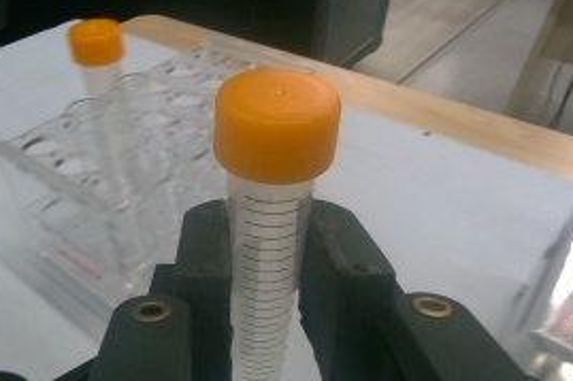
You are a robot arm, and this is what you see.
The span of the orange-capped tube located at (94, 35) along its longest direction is 2.8 cm.
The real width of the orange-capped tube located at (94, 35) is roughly 1.8 cm.
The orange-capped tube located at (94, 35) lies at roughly 17.5 cm from the camera.
